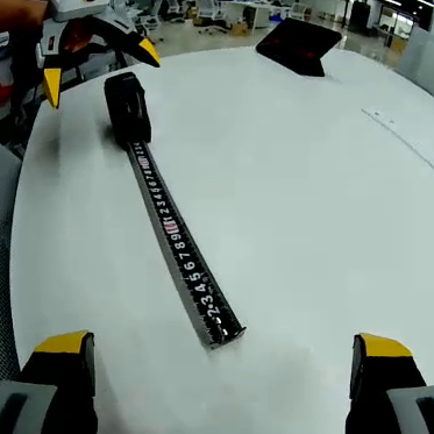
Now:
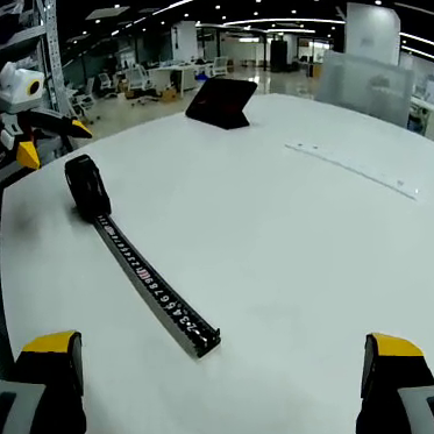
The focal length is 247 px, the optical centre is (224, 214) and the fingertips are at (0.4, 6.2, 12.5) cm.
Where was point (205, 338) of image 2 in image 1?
[225, 331]
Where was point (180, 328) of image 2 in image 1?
[199, 311]
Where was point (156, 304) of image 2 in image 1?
[177, 271]
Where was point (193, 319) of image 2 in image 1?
[218, 302]
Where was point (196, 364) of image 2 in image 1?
[207, 356]
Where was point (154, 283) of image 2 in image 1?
[181, 241]
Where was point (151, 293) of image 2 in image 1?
[175, 255]
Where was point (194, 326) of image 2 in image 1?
[217, 311]
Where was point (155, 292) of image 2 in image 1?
[179, 255]
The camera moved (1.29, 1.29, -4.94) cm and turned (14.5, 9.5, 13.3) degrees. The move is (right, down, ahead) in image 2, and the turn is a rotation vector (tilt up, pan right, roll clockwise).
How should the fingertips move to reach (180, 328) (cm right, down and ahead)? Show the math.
Same point in image 1: (199, 311)
Lens distortion: too large to triangulate
Depth by eye ~ 18.5 cm
Right of the camera ~ -3.5 cm
Down from the camera ~ 9.4 cm
Offset = (right, down, depth) - fingertips = (-3.5, 9.4, 18.5) - (0.4, 6.2, 12.5) = (-3.9, 3.2, 6.0) cm
Between the fingers? no
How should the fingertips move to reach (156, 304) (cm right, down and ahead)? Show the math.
Same point in image 1: (177, 271)
Lens distortion: too large to triangulate
Depth by eye ~ 21.7 cm
Right of the camera ~ -6.4 cm
Down from the camera ~ 8.5 cm
Offset = (right, down, depth) - fingertips = (-6.4, 8.5, 21.7) - (0.4, 6.2, 12.5) = (-6.8, 2.3, 9.2) cm
Between the fingers? no
